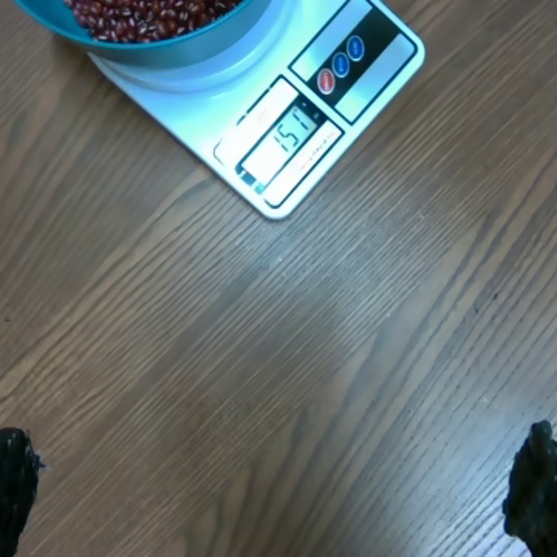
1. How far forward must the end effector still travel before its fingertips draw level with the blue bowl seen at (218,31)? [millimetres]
The approach depth from the fingertips to the blue bowl seen at (218,31) is about 219 millimetres.
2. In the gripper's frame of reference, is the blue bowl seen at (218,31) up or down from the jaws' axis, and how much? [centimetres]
In the gripper frame, the vertical correction needed to align with the blue bowl seen at (218,31) is 7 centimetres up.
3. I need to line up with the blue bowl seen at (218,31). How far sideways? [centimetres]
The left/right gap between the gripper fingers and the blue bowl seen at (218,31) measures 3 centimetres to the left.
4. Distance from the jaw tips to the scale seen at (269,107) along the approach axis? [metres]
Projected onto the approach axis, the distance from the fingertips to the scale seen at (269,107) comes to 0.27 metres.
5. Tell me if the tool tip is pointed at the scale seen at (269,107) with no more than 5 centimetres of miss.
Yes
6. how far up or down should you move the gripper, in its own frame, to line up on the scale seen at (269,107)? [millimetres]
In the gripper's frame, the vertical correction needed to align with the scale seen at (269,107) is 30 millimetres up.
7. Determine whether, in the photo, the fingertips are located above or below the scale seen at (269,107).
The fingertips appear below the scale seen at (269,107) in the photo.
